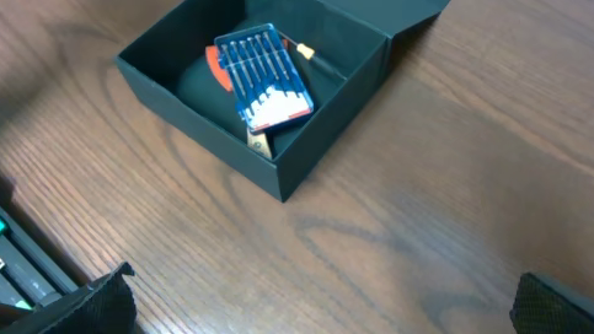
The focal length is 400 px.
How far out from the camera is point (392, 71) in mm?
467

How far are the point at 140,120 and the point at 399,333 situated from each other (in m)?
0.34

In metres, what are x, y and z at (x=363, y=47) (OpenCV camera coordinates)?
(0.070, -0.126, 0.413)

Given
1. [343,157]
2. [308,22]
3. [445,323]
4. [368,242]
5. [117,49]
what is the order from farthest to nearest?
[117,49]
[308,22]
[343,157]
[368,242]
[445,323]

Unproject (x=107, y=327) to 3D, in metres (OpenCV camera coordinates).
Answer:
(-0.040, 0.034, 0.088)

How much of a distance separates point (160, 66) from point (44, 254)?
211mm

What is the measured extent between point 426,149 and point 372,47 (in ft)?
0.40

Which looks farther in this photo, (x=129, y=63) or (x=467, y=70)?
(x=467, y=70)

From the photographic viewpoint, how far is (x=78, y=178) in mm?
412

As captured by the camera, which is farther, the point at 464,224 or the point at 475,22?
the point at 475,22

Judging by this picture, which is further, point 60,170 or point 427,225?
point 60,170

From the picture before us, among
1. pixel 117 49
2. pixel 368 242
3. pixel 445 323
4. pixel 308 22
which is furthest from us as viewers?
pixel 117 49

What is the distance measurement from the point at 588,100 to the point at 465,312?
30.0 cm

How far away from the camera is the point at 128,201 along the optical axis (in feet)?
1.31

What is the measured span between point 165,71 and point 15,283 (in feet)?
0.79

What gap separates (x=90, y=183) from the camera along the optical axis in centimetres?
40.9

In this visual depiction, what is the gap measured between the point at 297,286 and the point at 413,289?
10.4cm

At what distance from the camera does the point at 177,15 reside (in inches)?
16.31

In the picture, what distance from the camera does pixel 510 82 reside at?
1.498 feet

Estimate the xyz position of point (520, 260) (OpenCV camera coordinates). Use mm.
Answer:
(208, 88, 359)

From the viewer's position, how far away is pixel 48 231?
1.269 ft

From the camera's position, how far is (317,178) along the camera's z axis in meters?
0.40

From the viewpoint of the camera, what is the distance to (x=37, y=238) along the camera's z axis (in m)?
0.38
